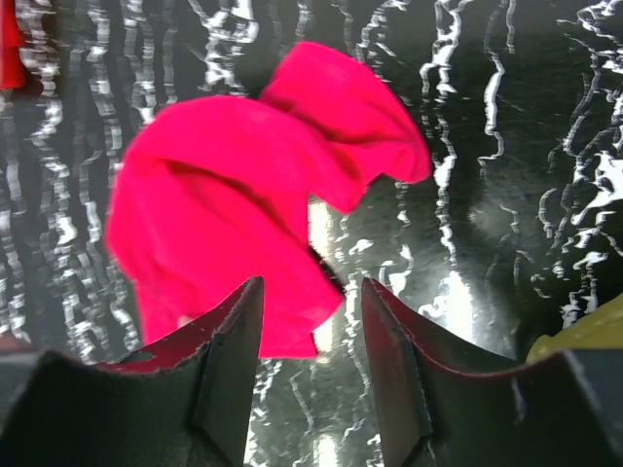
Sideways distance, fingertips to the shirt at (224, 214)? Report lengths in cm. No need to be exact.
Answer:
9cm left
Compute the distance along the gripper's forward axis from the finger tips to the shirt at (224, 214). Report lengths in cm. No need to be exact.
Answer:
17cm
